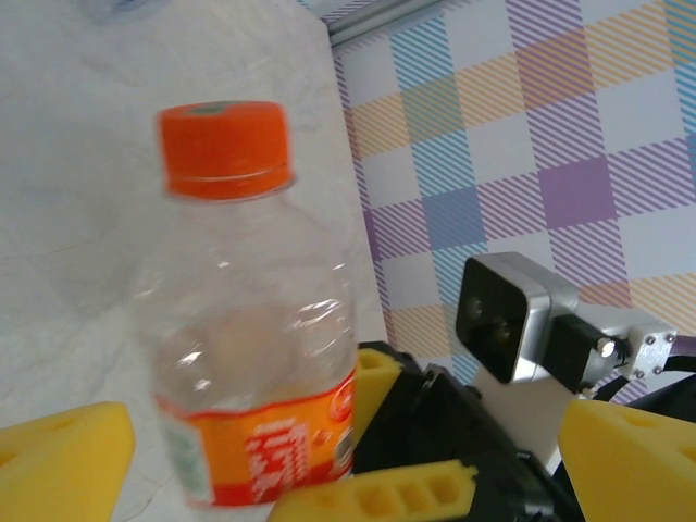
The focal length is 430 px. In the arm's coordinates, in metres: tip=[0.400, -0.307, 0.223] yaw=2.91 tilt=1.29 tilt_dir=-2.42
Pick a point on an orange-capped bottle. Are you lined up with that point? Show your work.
Orange-capped bottle: pixel (243, 299)
Spot straight below the gripper: (202, 431)
Gap right in the picture ≈ -0.009 m (measured parallel to the ground, though from here the point appears right of the landing spot)
Gap up in the picture ≈ 0.030 m
Picture right, in the arm's axes = (cos(yaw), sin(yaw)) = (cos(2.91), sin(2.91)) = (-0.973, 0.230)
Picture up, in the arm's axes = (-sin(yaw), cos(yaw)) = (-0.230, -0.973)
Move = gap right · picture right + gap up · picture up = -0.009 · (-0.973, 0.230) + 0.030 · (-0.230, -0.973) = (0.002, -0.031) m
New position = tip + move = (0.400, -0.307) + (0.002, -0.031) = (0.402, -0.338) m
Distance to move = √(0.002² + (-0.031)²) = 0.031 m
Lined up (within 0.02 m)? 0.031 ≥ 0.02, so no
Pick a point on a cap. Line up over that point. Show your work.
Cap: pixel (225, 151)
Spot straight below the gripper: (202, 431)
Gap right in the picture ≈ -0.032 m (measured parallel to the ground, though from here the point appears right of the landing spot)
Gap up in the picture ≈ 0.057 m
Picture right, in the arm's axes = (cos(yaw), sin(yaw)) = (cos(2.91), sin(2.91)) = (-0.973, 0.230)
Picture up, in the arm's axes = (-sin(yaw), cos(yaw)) = (-0.230, -0.973)
Move = gap right · picture right + gap up · picture up = -0.032 · (-0.973, 0.230) + 0.057 · (-0.230, -0.973) = (0.018, -0.063) m
New position = tip + move = (0.400, -0.307) + (0.018, -0.063) = (0.418, -0.370) m
Distance to move = √(0.018² + (-0.063)²) = 0.066 m
Lined up before the move (within 0.02 m)? 0.066 ≥ 0.02, so no
